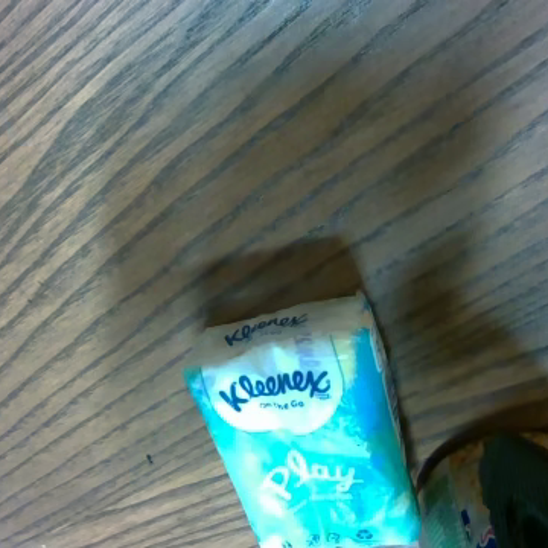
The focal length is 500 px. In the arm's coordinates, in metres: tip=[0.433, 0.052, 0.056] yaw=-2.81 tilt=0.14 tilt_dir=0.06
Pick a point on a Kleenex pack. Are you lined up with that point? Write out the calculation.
Kleenex pack: pixel (289, 385)
Where the gripper would land: (265, 352)
Offset right in the picture ≈ 0.007 m
Offset up in the picture ≈ -0.008 m
Picture right, in the arm's axes = (cos(yaw), sin(yaw)) = (cos(-2.81), sin(-2.81)) = (-0.946, -0.326)
Picture up, in the arm's axes = (-sin(yaw), cos(yaw)) = (0.326, -0.946)
Move = offset right × picture right + offset up × picture up = 0.007 × (-0.946, -0.326) + (-0.008) × (0.326, -0.946) = (-0.009, 0.005) m
Goal = tip + move = (0.433, 0.052) + (-0.009, 0.005) = (0.424, 0.057) m
Distance to move = √((-0.009)² + 0.005²) = 0.010 m
Lined up (within 0.02 m)? 0.010 < 0.02, so yes
